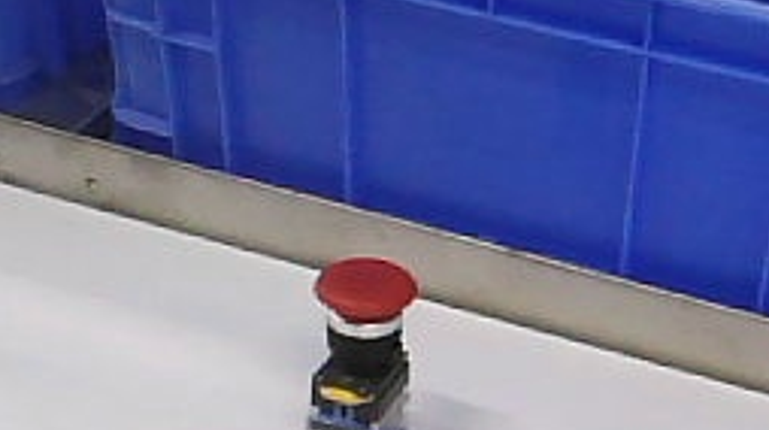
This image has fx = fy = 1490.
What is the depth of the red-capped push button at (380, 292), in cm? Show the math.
True span ≈ 3.7 cm
Endpoints: (316, 292), (416, 292)
Span in pixels = 416 - 316 = 100 px
Distance from the camera = focal length · true span / span in pixels = 1490 · 3.7 / 100 = 55.1 cm
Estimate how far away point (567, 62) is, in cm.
62.3
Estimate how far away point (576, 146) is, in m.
0.647
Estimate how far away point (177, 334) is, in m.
0.653
